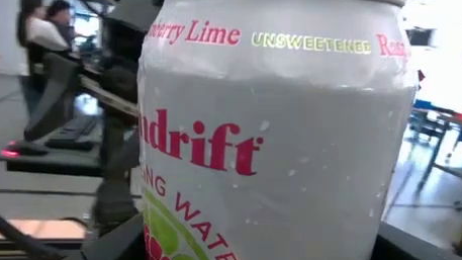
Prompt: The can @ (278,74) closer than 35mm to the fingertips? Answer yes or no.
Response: No

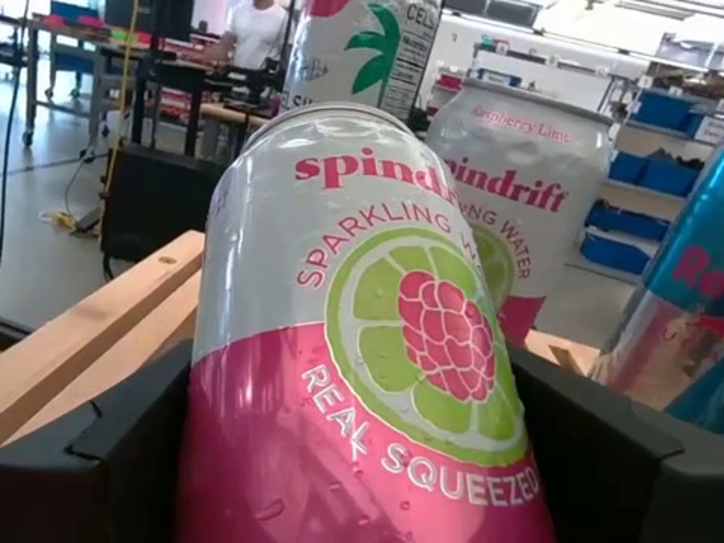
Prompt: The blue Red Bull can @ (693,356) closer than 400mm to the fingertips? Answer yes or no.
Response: Yes

